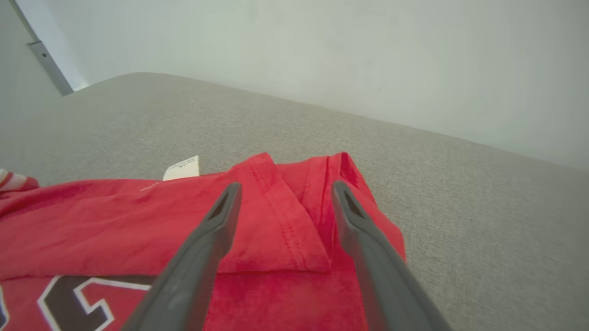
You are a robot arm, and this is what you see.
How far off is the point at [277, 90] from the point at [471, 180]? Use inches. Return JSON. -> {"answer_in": 17.3}
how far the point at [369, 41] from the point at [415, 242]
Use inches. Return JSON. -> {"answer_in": 14.5}
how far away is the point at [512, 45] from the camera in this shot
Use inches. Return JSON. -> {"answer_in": 12.0}
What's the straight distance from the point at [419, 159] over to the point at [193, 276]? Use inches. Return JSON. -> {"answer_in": 8.6}
